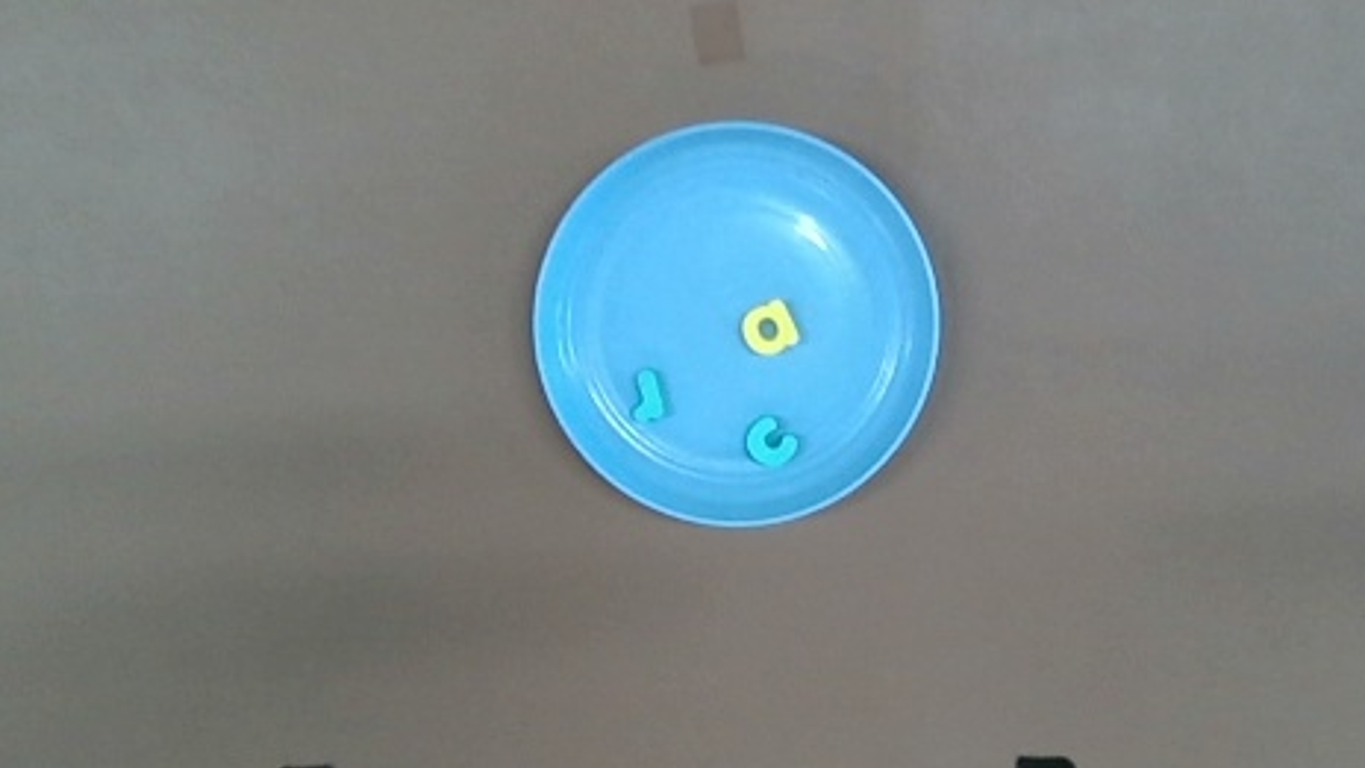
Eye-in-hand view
the blue plate @ 710,225 est. width:
20cm
the blue plate @ 710,225 depth (from camera):
57cm
